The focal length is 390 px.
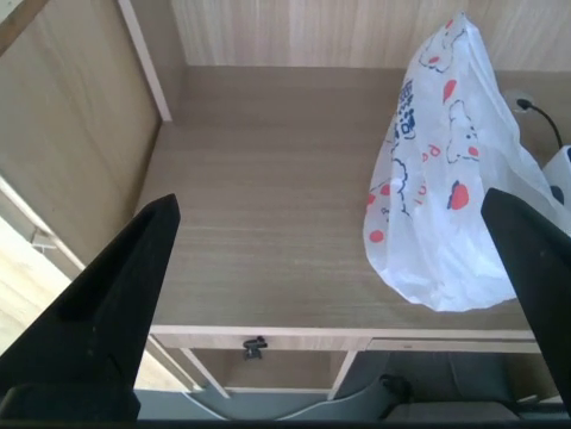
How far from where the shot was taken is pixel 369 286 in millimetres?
463

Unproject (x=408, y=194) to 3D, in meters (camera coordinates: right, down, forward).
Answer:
(0.138, -0.022, 0.448)

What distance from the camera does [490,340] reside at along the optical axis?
0.464 metres

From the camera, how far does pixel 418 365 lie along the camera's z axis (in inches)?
42.40

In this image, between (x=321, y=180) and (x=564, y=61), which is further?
(x=564, y=61)

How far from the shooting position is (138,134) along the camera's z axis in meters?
0.565

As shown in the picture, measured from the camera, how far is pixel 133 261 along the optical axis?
9.6 cm

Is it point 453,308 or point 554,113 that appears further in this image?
point 554,113

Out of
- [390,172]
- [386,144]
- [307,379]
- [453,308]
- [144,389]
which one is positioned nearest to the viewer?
[453,308]

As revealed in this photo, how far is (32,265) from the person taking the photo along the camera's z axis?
41.6cm

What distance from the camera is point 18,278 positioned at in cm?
45.2

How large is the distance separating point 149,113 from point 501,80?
588 mm

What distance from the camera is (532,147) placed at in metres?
0.593

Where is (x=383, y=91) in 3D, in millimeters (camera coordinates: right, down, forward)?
(164, -207, 670)

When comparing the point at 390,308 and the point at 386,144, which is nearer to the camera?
the point at 390,308

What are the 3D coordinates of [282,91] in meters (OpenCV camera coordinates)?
(-0.007, -0.205, 0.666)

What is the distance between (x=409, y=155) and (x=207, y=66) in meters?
0.419

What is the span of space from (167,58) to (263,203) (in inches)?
10.64

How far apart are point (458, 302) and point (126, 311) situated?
388mm

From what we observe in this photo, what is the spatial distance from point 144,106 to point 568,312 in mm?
584

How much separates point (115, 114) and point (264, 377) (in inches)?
28.40

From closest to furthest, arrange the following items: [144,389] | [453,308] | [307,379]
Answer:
[453,308] → [307,379] → [144,389]

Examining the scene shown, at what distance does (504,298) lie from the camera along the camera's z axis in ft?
1.358
